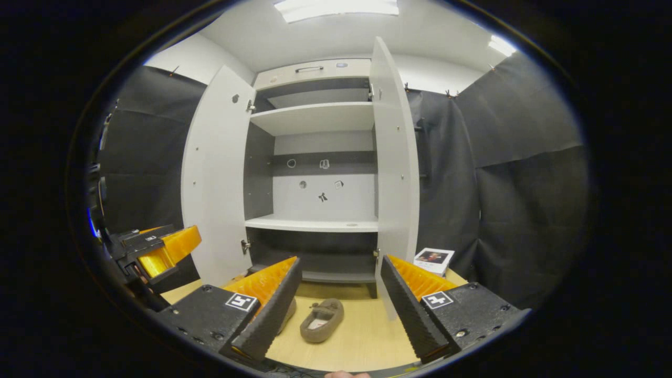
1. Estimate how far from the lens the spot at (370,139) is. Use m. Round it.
roughly 0.73 meters
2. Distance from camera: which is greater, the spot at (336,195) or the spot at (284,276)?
the spot at (336,195)
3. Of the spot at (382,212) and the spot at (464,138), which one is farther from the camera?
the spot at (464,138)
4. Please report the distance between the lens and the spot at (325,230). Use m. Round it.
roughly 0.48 meters
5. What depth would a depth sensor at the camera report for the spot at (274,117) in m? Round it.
roughly 0.55 meters
